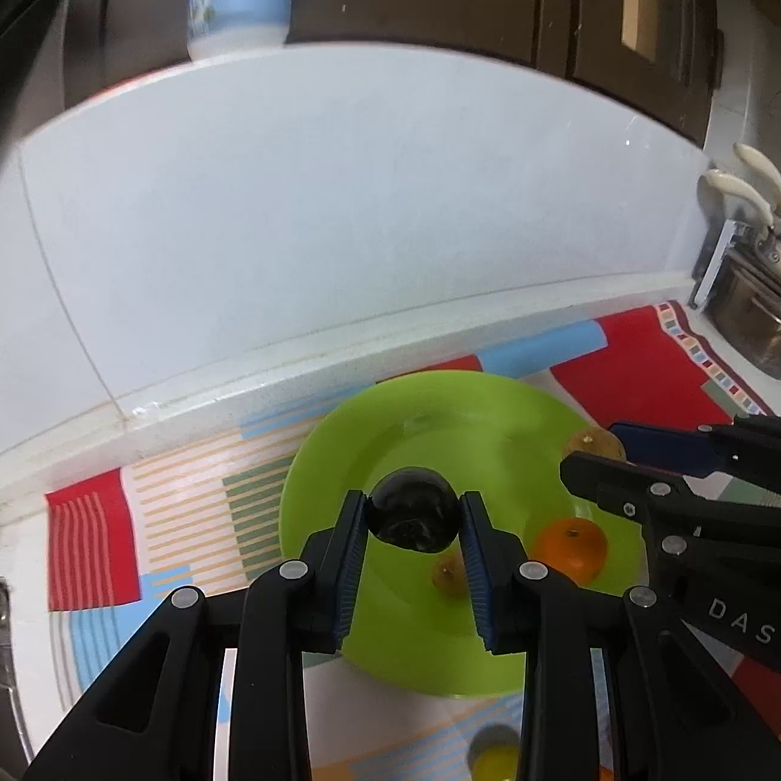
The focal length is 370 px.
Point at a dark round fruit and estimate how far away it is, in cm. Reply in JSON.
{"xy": [414, 509], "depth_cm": 10.5}
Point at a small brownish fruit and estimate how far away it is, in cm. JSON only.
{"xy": [449, 574], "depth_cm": 16.6}
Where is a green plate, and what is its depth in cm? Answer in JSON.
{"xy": [357, 457], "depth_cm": 22.9}
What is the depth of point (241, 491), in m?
0.22
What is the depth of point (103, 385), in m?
0.18
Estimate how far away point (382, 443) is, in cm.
24.0
